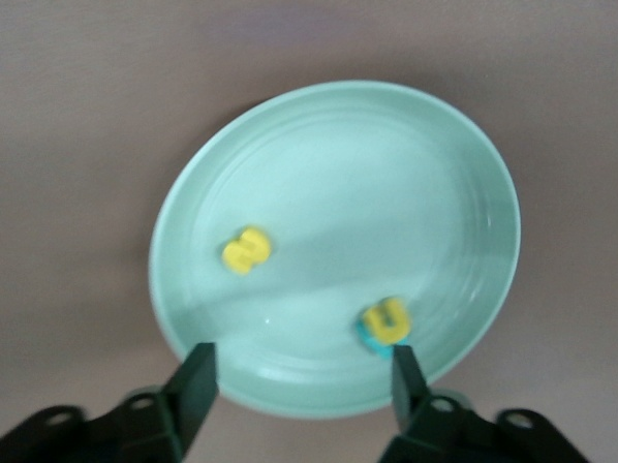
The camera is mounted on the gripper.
Question: How far is the green plate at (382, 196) from where the picture was taken in inches? Roughly is fine.
Answer: Approximately 9 inches.

Question: Operator check: the green plate left or right of TCP?
Answer: Right.

